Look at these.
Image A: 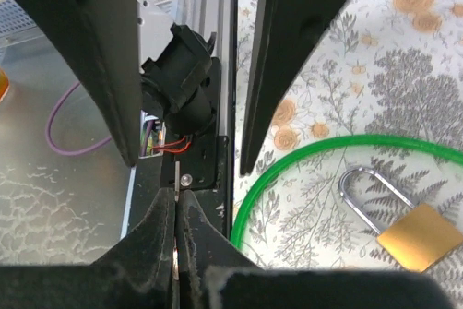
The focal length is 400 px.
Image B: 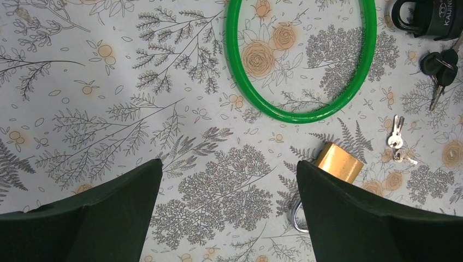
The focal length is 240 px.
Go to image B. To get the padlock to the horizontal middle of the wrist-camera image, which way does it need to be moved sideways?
left
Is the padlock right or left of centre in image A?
right
